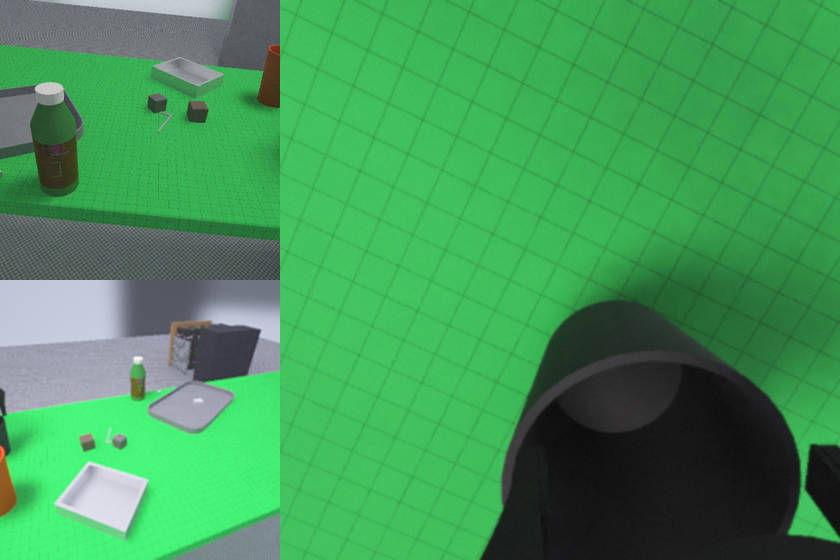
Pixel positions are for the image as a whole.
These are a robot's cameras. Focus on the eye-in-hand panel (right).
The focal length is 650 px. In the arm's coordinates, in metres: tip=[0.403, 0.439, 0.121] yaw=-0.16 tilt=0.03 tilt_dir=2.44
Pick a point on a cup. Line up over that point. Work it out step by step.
Cup: at (648, 452)
Going straight down, the gripper lands at: (632, 353)
Error right in the picture ≈ 0.006 m
Error up in the picture ≈ -0.035 m
Picture right, in the arm's axes = (cos(yaw), sin(yaw)) = (cos(-0.16), sin(-0.16)) = (0.987, -0.159)
Picture up, in the arm's axes = (-sin(yaw), cos(yaw)) = (0.159, 0.987)
Move = error right × picture right + error up × picture up = 0.006 × (0.987, -0.159) + (-0.035) × (0.159, 0.987) = (0.000, -0.035) m
New position = tip + move = (0.403, 0.439) + (0.000, -0.035) = (0.403, 0.404) m
Distance to move = √(0.000² + (-0.035)²) = 0.035 m
Already lined up (within 0.02 m)? 0.035 ≥ 0.02, so no
